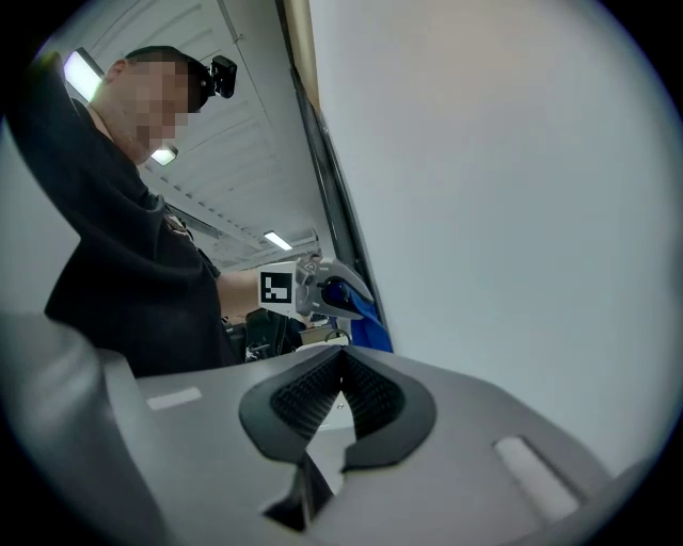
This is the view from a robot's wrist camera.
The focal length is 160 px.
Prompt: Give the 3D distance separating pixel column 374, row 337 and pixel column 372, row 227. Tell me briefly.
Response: Roughly 20.6 cm.

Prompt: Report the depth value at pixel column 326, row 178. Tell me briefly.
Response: Estimated at 44.4 cm.

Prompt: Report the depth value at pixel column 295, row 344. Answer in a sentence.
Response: That's 227.9 cm.

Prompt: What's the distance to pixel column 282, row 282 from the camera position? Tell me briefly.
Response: About 24.9 cm from the camera.

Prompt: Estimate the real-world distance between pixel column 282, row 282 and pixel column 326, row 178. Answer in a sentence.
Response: They're about 35.6 cm apart.

